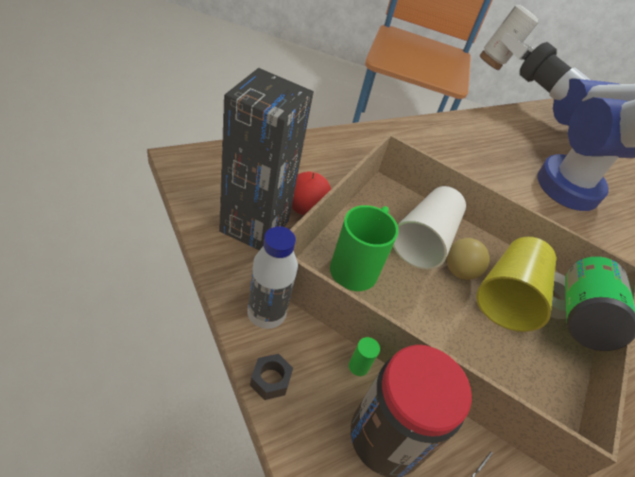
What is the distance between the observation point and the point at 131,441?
124.6 cm

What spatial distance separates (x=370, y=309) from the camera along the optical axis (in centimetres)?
49.3

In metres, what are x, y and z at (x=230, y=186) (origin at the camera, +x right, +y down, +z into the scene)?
(-0.101, -0.060, 0.556)

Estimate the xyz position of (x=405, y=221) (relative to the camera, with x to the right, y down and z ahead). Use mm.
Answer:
(115, -21, 599)

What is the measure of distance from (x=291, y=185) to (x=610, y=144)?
0.501 metres

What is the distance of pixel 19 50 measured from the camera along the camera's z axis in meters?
2.266

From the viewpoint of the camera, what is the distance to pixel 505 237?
0.698 m

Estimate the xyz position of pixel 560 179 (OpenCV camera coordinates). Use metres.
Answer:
(0.422, -0.102, 0.788)

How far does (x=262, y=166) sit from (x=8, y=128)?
184.9 centimetres

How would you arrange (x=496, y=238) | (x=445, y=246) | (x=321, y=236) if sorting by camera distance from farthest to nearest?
(x=496, y=238), (x=321, y=236), (x=445, y=246)

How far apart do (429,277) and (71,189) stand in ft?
5.126

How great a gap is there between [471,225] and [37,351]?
4.102 feet

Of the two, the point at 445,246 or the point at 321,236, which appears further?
the point at 321,236

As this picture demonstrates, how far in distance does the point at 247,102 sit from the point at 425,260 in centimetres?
32.1

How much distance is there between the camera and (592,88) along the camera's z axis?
867mm

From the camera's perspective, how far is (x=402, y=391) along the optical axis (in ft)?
1.253

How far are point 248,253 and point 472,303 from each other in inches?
11.96

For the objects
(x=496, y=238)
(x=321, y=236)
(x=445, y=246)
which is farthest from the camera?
(x=496, y=238)

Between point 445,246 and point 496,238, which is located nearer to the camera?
point 445,246

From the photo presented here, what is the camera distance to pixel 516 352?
57.4 centimetres

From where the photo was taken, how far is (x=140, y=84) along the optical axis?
2.265 meters

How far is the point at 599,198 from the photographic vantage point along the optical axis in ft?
2.545
